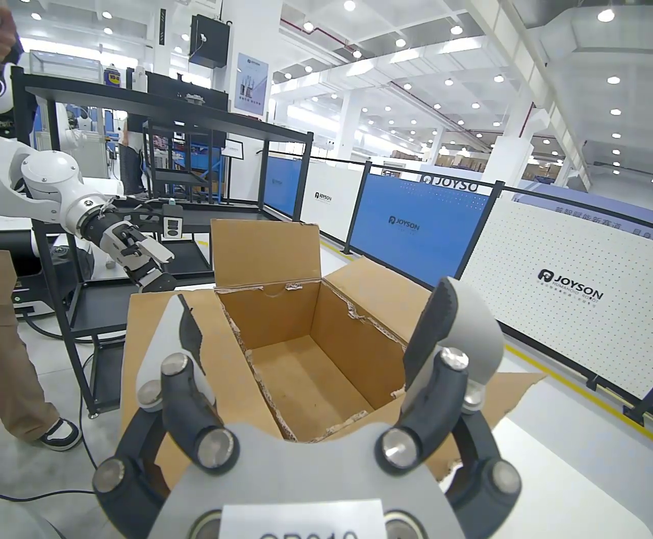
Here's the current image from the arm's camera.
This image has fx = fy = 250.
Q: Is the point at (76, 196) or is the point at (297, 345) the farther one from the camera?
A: the point at (297, 345)
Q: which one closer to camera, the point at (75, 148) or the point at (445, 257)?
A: the point at (75, 148)
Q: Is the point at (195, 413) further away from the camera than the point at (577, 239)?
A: no
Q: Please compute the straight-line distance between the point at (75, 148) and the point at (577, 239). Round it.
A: 3.07 metres
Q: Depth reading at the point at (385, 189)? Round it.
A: 2.78 metres
